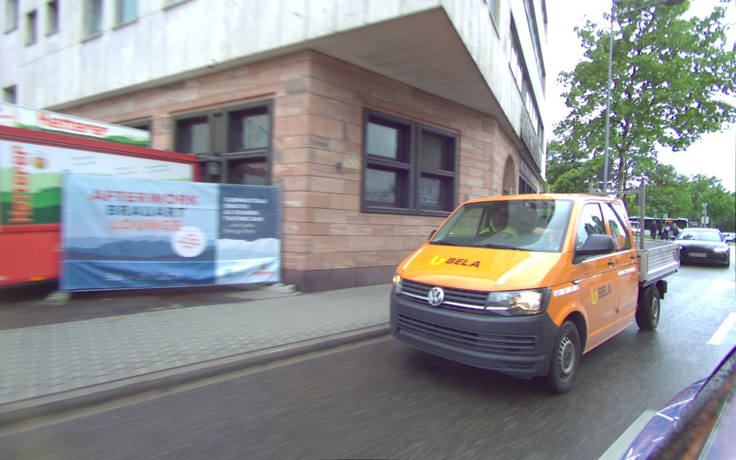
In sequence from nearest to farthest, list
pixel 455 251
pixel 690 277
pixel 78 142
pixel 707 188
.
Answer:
pixel 455 251, pixel 78 142, pixel 690 277, pixel 707 188

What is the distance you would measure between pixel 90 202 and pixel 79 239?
1.92 feet

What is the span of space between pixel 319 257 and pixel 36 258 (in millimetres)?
4427

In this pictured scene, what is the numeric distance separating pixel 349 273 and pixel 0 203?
5.60 metres

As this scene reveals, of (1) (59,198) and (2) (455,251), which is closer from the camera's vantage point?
(2) (455,251)

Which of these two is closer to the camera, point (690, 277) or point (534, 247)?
point (534, 247)

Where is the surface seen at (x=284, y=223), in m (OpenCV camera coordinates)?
(-1.56, -0.04, 7.54)

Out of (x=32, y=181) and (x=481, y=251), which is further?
(x=32, y=181)

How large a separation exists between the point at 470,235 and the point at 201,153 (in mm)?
7105

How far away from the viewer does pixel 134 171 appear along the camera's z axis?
7.06 meters

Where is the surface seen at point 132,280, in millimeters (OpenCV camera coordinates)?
(-3852, 884, 6340)

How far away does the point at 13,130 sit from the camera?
5.43 meters

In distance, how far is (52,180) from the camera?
5.89 metres

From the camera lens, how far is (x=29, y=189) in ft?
18.4

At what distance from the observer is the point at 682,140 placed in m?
17.3

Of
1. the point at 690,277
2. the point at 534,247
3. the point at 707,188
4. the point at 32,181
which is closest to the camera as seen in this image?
the point at 534,247

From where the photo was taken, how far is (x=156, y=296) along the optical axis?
21.6 ft

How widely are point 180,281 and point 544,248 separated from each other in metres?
5.78

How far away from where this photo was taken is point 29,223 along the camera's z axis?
560 centimetres

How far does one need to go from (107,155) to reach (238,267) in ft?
9.50

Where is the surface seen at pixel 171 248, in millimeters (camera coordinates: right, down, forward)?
(-3340, 378, 6629)

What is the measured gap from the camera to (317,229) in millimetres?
7419

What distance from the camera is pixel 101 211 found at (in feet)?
20.2
